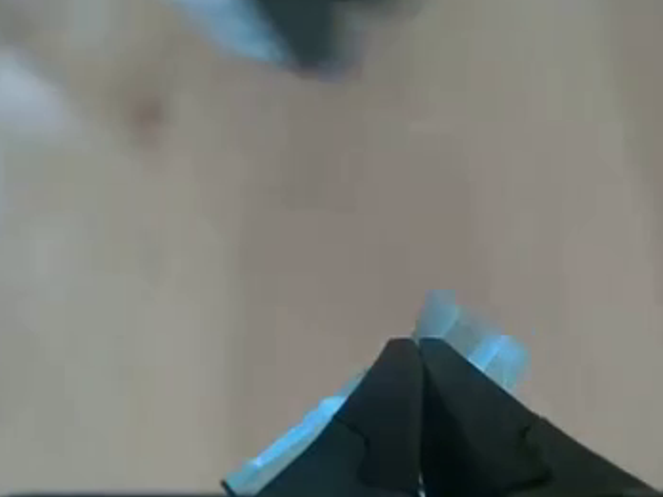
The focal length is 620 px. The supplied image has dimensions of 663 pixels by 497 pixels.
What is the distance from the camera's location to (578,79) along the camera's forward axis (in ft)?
0.979

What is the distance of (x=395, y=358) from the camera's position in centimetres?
9.7

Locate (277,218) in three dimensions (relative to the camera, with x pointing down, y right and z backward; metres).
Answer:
(-0.015, -0.028, -0.320)

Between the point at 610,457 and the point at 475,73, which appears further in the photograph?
the point at 475,73

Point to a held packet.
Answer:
(473, 347)

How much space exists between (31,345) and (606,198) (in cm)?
30.1

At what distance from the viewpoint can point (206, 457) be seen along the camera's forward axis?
0.281 metres

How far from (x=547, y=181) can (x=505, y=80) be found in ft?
0.199

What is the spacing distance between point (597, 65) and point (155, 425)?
27.3 centimetres

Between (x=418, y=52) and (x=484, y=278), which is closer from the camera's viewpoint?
(x=484, y=278)

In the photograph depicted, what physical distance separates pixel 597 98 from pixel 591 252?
0.078 m

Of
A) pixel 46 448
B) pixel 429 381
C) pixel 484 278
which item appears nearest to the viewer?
pixel 429 381

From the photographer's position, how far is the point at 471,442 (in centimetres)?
6.9

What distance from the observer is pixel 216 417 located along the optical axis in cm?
28.7

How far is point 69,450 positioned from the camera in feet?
0.997

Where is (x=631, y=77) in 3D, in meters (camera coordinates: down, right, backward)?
(-0.080, 0.140, -0.290)

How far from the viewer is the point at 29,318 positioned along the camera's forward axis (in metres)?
0.345

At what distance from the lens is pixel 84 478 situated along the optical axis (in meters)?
0.295
